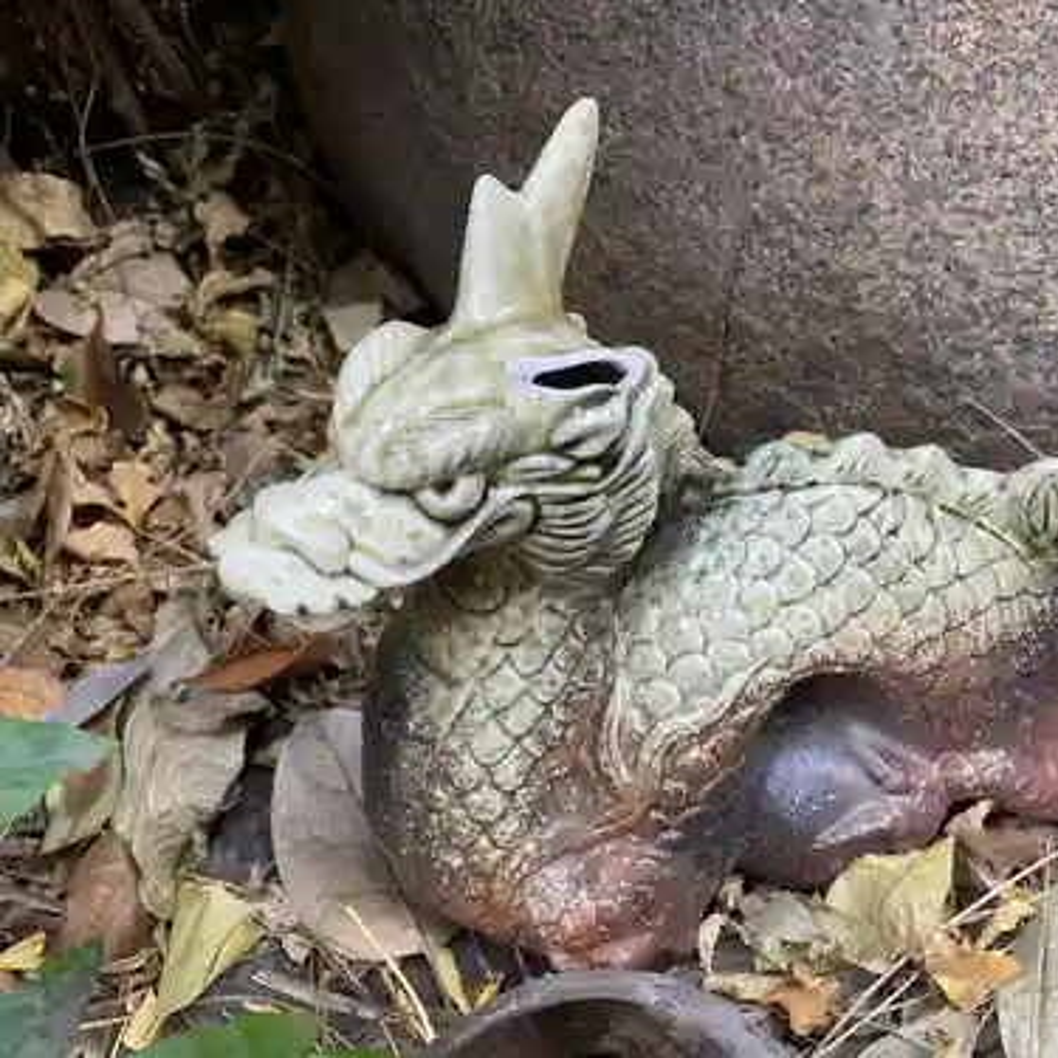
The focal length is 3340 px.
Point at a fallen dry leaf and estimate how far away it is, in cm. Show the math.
Pixel: (176, 754)
Edge pixels: (159, 915), (187, 602)
Apparent size = √((187 - 159)² + (915 - 602)²) = 314 px
True size ≈ 10.0 cm
Depth = focal length · true size / apparent size = 3340 · 10.0 / 314 = 106.4 cm
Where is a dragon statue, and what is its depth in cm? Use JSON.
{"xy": [703, 616], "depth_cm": 95.0}
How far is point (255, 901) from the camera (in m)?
1.030
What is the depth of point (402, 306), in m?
1.270
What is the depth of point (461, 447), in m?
0.874
